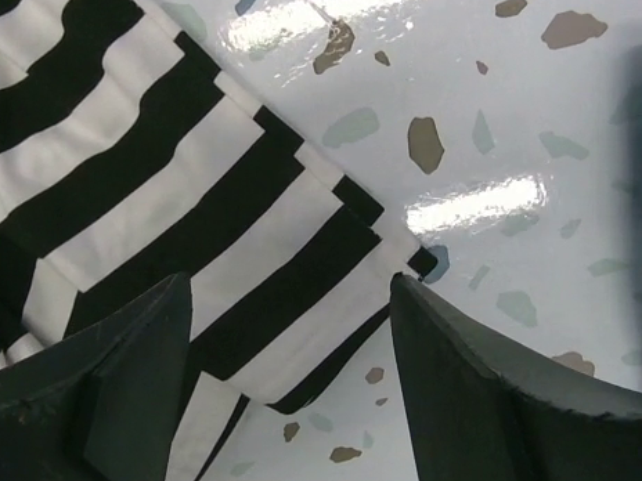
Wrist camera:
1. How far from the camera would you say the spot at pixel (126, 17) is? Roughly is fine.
The depth is 0.18 m.
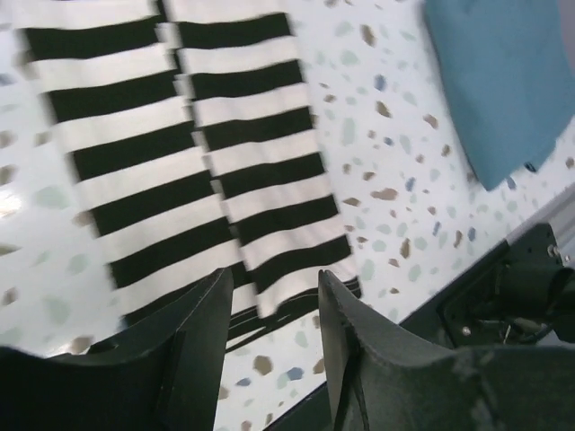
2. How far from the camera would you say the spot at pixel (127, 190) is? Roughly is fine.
The depth is 0.25 m.
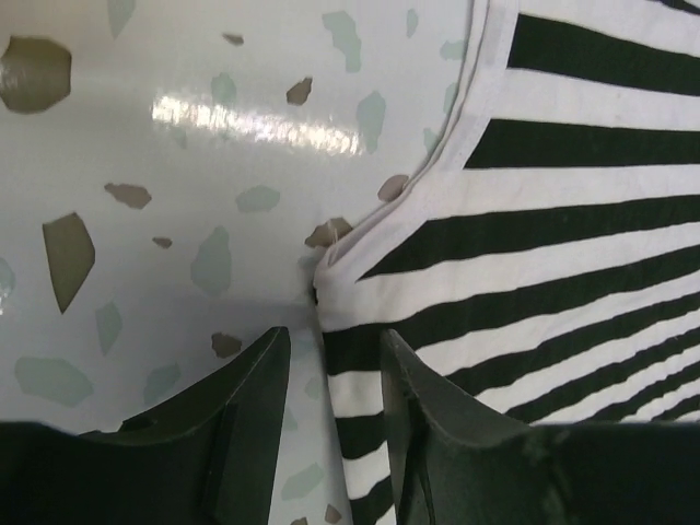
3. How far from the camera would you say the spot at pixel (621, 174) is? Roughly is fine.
The depth is 0.23 m.
